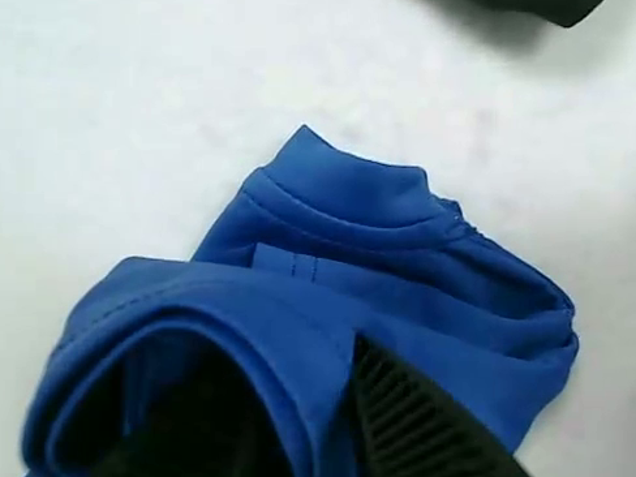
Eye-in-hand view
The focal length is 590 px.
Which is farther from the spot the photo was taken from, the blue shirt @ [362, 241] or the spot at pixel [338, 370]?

Probably the blue shirt @ [362, 241].

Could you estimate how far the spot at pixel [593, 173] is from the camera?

About 156mm.

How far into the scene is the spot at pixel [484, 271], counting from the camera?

Maybe 152mm.

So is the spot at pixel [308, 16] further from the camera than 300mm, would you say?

No

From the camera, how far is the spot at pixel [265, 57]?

Maybe 164mm.

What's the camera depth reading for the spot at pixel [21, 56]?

Approximately 176mm.

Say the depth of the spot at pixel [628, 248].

I'd estimate 158mm.

